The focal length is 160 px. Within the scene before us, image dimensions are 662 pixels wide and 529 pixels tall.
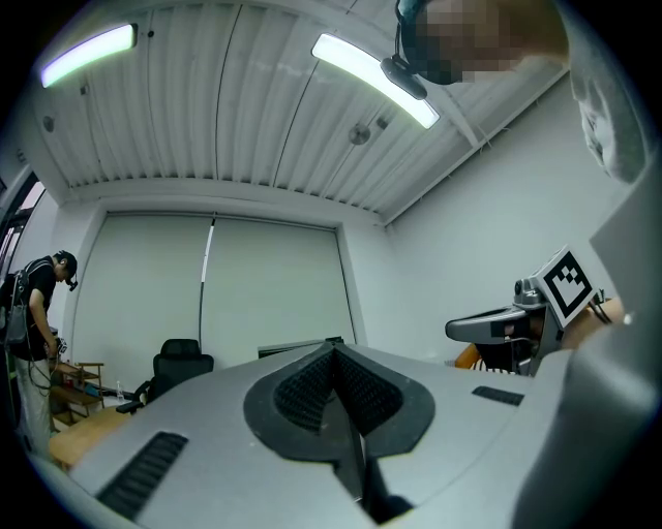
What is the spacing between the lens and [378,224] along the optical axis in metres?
2.723

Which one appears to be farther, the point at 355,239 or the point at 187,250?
the point at 355,239

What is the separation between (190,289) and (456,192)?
3527 millimetres

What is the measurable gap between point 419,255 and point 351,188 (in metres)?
1.497

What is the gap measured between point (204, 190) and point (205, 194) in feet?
0.223

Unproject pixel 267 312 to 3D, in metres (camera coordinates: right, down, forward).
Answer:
(-0.678, 0.512, 1.582)

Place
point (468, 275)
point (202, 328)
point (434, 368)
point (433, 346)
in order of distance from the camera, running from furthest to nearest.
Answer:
point (433, 346) → point (468, 275) → point (202, 328) → point (434, 368)

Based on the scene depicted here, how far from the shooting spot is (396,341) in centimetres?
192.7

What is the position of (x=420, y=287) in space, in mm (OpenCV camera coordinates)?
(1412, 350, 2220)

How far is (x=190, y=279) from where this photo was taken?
4.333 ft

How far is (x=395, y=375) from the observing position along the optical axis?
0.068 meters

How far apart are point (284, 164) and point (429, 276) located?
2517mm

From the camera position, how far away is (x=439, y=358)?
1.793 metres

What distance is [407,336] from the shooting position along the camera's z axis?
2043mm

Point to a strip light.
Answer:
(372, 78)

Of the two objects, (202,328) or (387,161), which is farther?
(387,161)

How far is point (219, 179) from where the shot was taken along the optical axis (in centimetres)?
160.4

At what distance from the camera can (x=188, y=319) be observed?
1.173 meters
